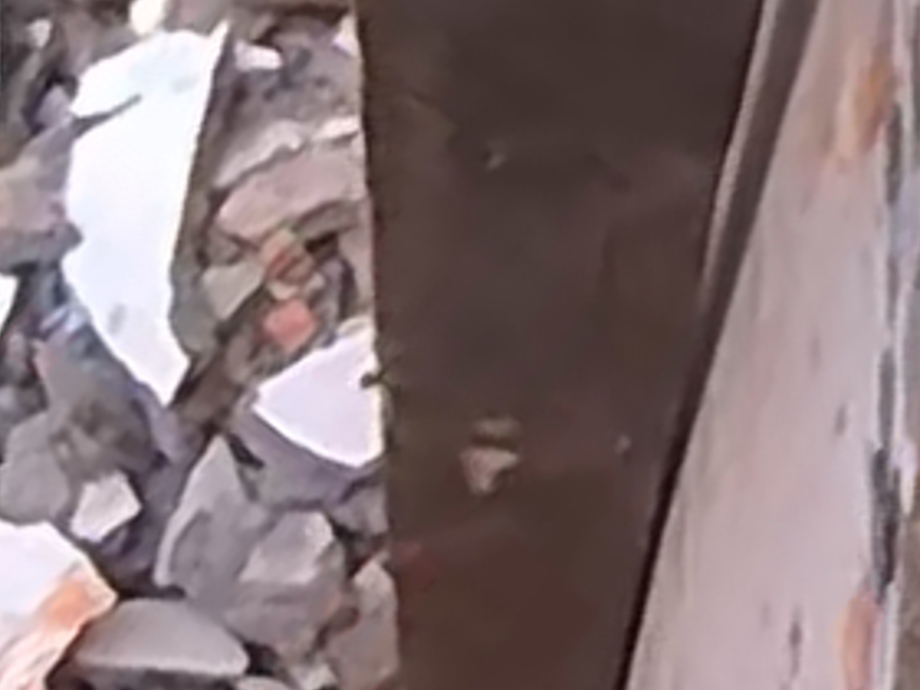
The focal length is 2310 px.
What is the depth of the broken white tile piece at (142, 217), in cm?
150.4
